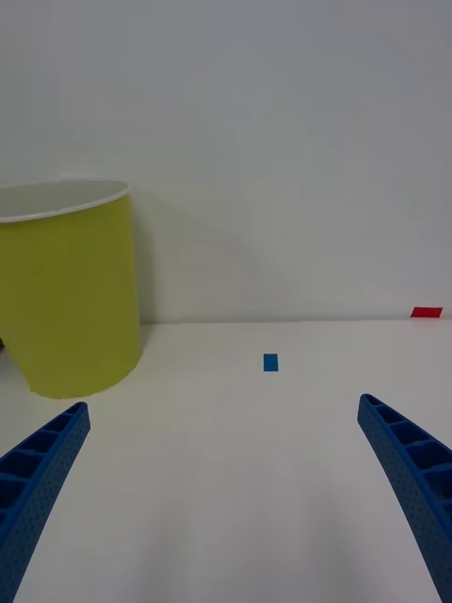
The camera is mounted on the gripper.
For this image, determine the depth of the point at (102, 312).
411 mm
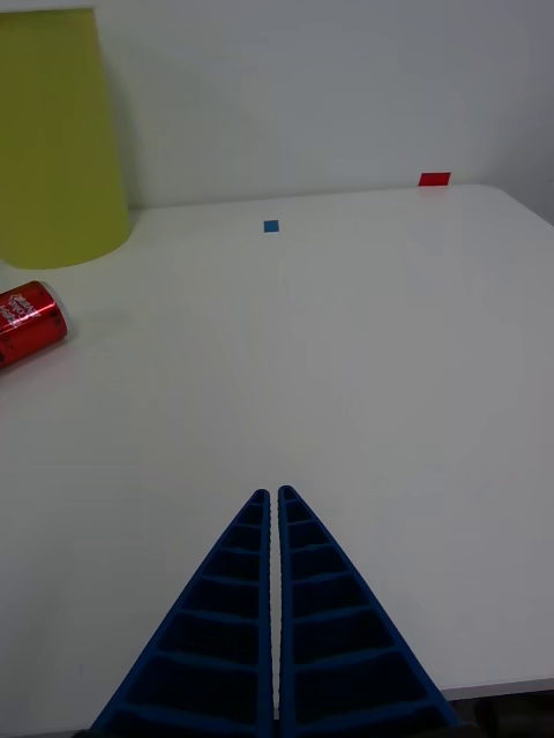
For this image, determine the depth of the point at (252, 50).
540 mm
